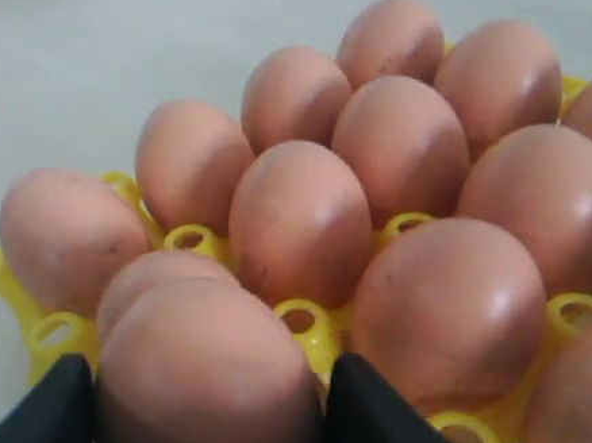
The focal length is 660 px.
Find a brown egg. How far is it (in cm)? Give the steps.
Pixel: (210, 415)
Edges: (97, 426), (321, 426)
Apparent size = 321 − 97 = 224 px
True size ≈ 3.7 cm
Depth = focal length × true size ÷ apparent size = 660 × 3.7 ÷ 224 = 10.9 cm
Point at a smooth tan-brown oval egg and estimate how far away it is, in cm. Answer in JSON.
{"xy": [450, 300], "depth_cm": 14.3}
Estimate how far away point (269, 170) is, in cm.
18.5
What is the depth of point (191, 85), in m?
0.386
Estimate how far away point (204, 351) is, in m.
0.105
